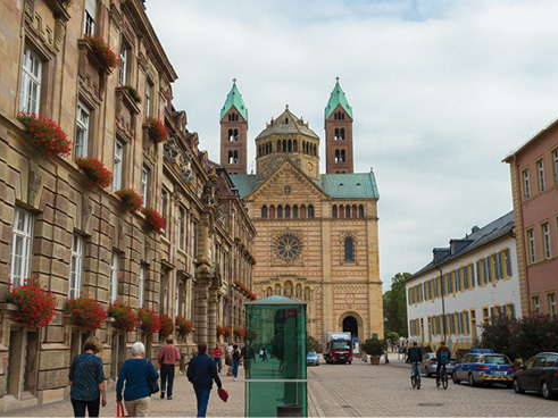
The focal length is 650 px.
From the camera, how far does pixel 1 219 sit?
12.6 meters

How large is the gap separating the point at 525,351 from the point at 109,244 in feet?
56.0

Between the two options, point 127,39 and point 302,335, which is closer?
point 302,335

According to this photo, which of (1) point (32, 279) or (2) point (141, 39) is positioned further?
(2) point (141, 39)

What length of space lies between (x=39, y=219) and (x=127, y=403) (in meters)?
6.78

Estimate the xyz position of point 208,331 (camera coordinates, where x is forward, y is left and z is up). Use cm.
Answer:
(3854, 421, -729)

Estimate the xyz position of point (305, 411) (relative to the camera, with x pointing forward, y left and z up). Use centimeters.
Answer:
(1203, -48, -377)

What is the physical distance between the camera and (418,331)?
203 ft

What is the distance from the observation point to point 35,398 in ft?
46.2

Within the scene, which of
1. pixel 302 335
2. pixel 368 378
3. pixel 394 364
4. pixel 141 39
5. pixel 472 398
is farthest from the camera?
pixel 394 364

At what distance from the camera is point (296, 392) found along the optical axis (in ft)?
39.8

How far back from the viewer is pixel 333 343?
57074mm

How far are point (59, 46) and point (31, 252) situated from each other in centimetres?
518

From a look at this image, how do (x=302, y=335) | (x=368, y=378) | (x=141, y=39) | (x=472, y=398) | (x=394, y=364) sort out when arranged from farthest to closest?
(x=394, y=364), (x=368, y=378), (x=141, y=39), (x=472, y=398), (x=302, y=335)

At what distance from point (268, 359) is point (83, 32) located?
10.6 meters

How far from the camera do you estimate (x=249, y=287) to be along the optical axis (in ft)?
213

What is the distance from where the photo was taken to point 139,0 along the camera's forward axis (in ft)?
74.3

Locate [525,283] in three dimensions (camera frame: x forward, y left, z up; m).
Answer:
(36.01, -13.64, -4.12)

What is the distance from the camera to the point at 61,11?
15630 millimetres

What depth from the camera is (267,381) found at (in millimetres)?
11967

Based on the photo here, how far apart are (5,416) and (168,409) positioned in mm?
3903

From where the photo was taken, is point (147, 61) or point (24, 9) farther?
point (147, 61)

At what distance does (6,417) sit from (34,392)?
204 cm
